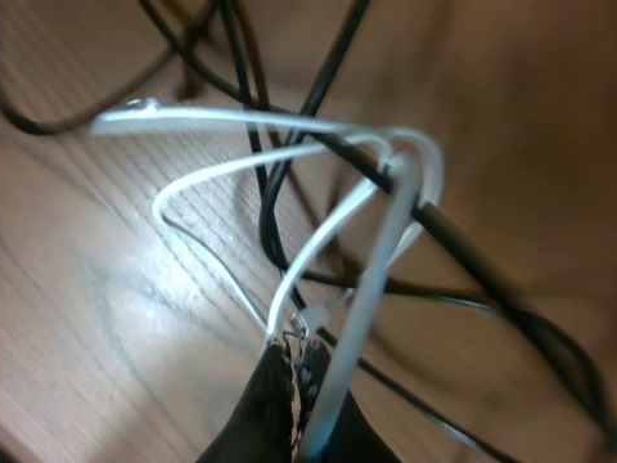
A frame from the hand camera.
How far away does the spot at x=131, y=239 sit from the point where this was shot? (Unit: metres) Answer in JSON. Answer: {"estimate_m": 0.225}
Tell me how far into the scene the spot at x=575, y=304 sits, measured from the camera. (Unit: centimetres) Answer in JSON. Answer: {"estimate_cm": 20.5}
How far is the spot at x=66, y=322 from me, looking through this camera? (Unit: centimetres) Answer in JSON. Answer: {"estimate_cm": 24.5}
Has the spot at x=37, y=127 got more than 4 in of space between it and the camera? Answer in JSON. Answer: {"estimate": true}
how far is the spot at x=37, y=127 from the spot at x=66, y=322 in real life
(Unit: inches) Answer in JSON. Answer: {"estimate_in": 4.5}
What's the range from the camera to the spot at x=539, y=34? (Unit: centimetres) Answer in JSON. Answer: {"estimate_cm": 17.7}
